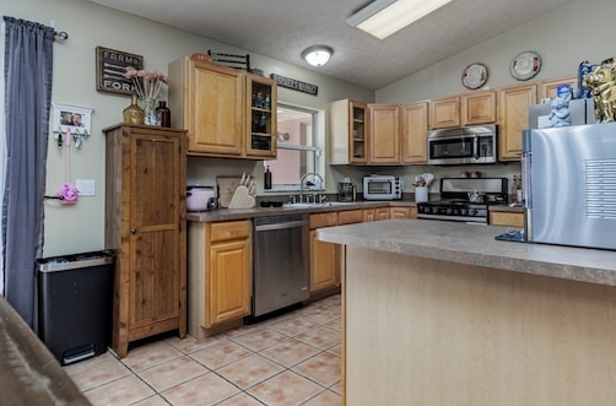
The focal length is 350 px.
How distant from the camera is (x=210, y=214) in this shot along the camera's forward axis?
9.33 ft

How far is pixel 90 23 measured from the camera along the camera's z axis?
267 cm

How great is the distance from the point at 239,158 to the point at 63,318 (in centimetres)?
177

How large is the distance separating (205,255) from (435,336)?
6.12 feet

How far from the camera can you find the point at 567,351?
111cm

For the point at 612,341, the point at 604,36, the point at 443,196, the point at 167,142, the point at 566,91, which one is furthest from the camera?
the point at 443,196

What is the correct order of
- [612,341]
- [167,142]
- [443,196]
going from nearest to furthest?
[612,341] < [167,142] < [443,196]

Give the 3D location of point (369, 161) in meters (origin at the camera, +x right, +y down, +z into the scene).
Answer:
(0.83, -0.56, 4.66)

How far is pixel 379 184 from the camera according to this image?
4718 millimetres

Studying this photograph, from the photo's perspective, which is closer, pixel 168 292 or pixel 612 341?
pixel 612 341

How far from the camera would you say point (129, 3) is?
272 cm

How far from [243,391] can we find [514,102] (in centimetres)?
374

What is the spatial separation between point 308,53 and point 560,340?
3443 mm

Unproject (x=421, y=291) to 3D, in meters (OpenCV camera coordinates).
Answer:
(0.48, 0.37, 1.48)

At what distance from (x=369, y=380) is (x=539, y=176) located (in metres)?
1.16

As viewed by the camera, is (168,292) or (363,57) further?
(363,57)

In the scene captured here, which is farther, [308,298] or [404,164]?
[404,164]

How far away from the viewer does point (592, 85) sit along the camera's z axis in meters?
1.22

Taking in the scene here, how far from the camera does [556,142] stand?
3.88 feet

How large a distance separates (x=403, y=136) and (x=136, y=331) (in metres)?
3.65

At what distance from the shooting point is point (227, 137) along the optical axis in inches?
125

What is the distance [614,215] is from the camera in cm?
107

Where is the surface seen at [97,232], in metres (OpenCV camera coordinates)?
(-1.57, 0.22, 2.78)
